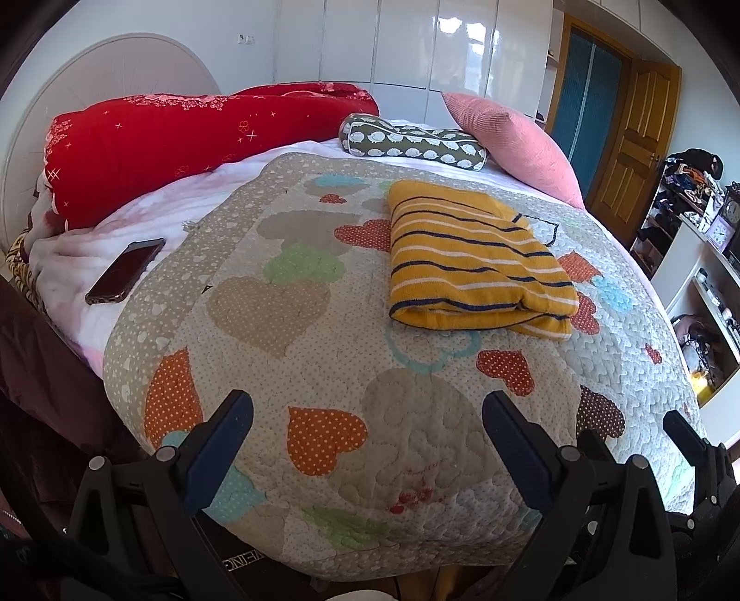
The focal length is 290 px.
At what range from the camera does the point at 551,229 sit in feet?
1.512

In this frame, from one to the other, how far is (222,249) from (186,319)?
0.128m

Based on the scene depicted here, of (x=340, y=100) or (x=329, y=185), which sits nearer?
(x=329, y=185)

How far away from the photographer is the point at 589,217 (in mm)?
575

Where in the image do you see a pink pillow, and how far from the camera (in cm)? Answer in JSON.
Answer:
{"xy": [513, 138], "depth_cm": 50.4}

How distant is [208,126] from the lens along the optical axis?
48.6 centimetres

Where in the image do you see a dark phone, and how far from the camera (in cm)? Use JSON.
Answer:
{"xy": [125, 271], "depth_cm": 28.5}

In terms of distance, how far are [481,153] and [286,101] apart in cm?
57.1

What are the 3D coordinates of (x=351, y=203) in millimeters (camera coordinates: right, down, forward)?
(-28, -180, 453)

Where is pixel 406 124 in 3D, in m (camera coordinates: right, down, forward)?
(0.182, -0.886, 1.129)

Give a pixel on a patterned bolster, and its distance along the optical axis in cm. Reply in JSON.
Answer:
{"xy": [412, 141], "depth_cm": 65.1}

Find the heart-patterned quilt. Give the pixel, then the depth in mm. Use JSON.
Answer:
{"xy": [296, 296], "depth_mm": 283}

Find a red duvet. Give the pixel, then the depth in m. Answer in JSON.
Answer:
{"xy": [185, 138], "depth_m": 0.463}

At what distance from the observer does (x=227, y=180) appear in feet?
1.782

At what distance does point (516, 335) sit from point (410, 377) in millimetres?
132

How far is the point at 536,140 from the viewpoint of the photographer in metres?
0.501

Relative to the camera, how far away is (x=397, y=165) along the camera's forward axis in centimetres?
64.9

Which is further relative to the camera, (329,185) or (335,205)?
(329,185)

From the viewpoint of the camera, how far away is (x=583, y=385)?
0.221 m

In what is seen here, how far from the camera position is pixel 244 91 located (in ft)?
3.306

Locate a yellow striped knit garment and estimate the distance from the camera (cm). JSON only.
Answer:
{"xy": [476, 263], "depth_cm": 25.9}

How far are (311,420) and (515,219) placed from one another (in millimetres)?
345
